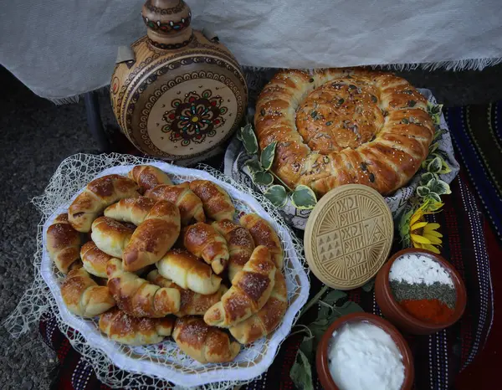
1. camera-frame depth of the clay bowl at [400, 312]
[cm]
85.0
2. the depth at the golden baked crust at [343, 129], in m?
0.992
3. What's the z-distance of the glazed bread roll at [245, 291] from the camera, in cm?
79.8
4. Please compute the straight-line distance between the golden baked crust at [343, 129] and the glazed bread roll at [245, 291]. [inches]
13.1
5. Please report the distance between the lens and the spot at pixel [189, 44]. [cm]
90.2
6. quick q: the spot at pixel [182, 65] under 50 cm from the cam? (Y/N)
N
